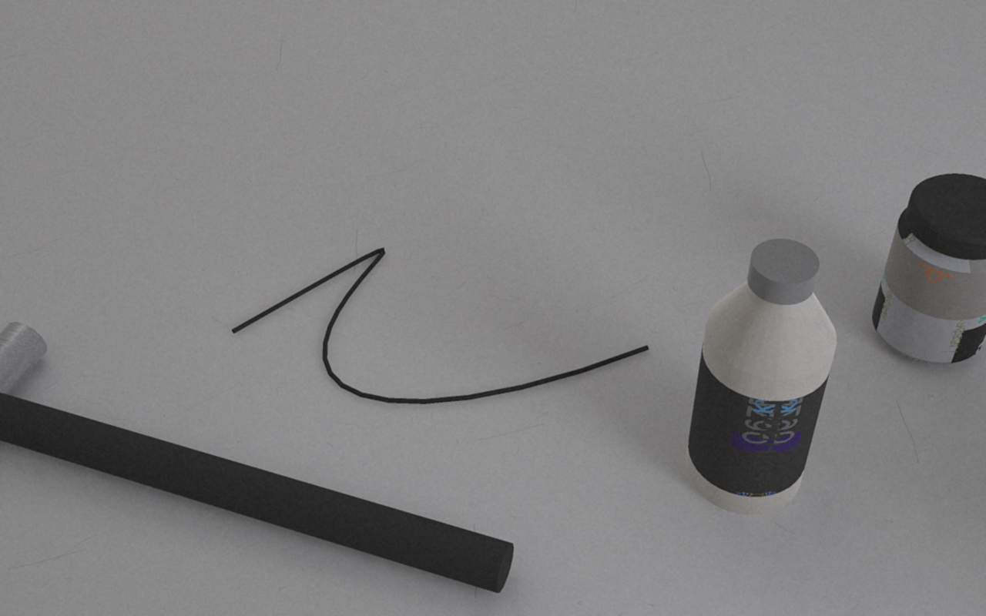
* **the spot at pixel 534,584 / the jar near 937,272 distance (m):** 0.27
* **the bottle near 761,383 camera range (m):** 0.54
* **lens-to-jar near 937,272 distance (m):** 0.63
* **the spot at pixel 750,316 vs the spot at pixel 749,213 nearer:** spot at pixel 750,316
